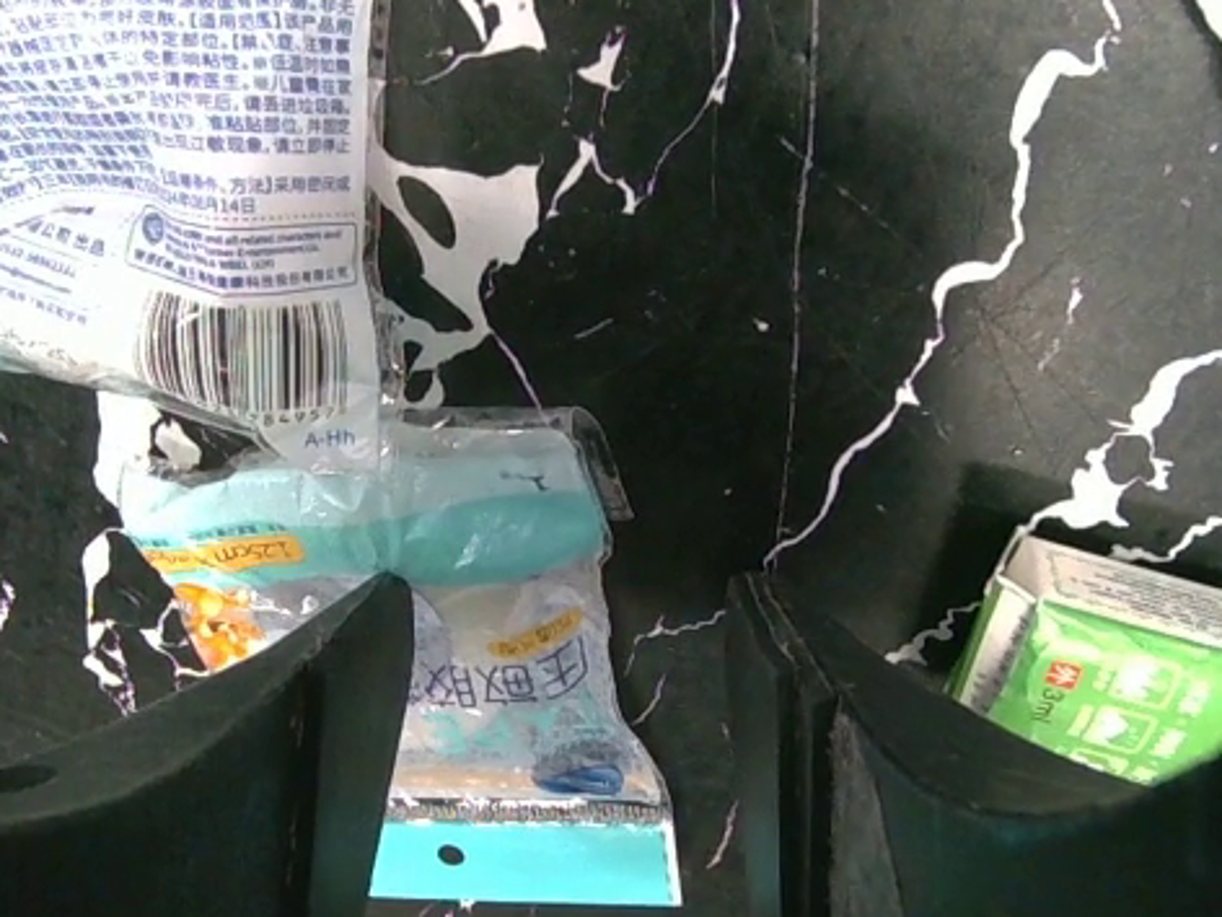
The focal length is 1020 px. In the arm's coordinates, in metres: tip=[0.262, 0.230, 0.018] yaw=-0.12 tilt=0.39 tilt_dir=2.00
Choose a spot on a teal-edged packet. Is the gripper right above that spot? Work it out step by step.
Teal-edged packet: at (506, 648)
Spot straight below the gripper: (567, 587)
Gap right in the picture ≈ -0.009 m
Gap up in the picture ≈ -0.009 m
Picture right, in the arm's axes = (cos(yaw), sin(yaw)) = (cos(-0.12), sin(-0.12)) = (0.993, -0.120)
Picture up, in the arm's axes = (-sin(yaw), cos(yaw)) = (0.120, 0.993)
Move = gap right × picture right + gap up × picture up = -0.009 × (0.993, -0.120) + (-0.009) × (0.120, 0.993) = (-0.010, -0.008) m
Target = tip + move = (0.262, 0.230) + (-0.010, -0.008) = (0.252, 0.222) m
Distance to move = √((-0.010)² + (-0.008)²) = 0.013 m
Lined up (within 0.02 m)? 0.013 < 0.02, so yes
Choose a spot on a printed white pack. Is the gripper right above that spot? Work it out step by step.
Printed white pack: at (133, 102)
Spot straight below the gripper: (567, 587)
Gap right in the picture ≈ -0.046 m
Gap up in the picture ≈ 0.068 m
Picture right, in the arm's axes = (cos(yaw), sin(yaw)) = (cos(-0.12), sin(-0.12)) = (0.993, -0.120)
Picture up, in the arm's axes = (-sin(yaw), cos(yaw)) = (0.120, 0.993)
Move = gap right × picture right + gap up × picture up = -0.046 × (0.993, -0.120) + 0.068 × (0.120, 0.993) = (-0.038, 0.073) m
Target = tip + move = (0.262, 0.230) + (-0.038, 0.073) = (0.224, 0.303) m
Distance to move = √((-0.038)² + 0.073²) = 0.082 m
Lined up (within 0.02 m)? 0.082 ≥ 0.02, so no
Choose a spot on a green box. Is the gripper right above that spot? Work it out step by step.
Green box: at (1192, 672)
Spot straight below the gripper: (567, 587)
Gap right in the picture ≈ 0.079 m
Gap up in the picture ≈ 0.010 m, ignoring height (the point only appears below the landing spot because of the viewpoint)
Picture right, in the arm's axes = (cos(yaw), sin(yaw)) = (cos(-0.12), sin(-0.12)) = (0.993, -0.120)
Picture up, in the arm's axes = (-sin(yaw), cos(yaw)) = (0.120, 0.993)
Move = gap right × picture right + gap up × picture up = 0.079 × (0.993, -0.120) + 0.010 × (0.120, 0.993) = (0.080, 0.000) m
Target = tip + move = (0.262, 0.230) + (0.080, 0.000) = (0.342, 0.230) m
Distance to move = √(0.080² + 0.000²) = 0.080 m
Lined up (within 0.02 m)? 0.080 ≥ 0.02, so no
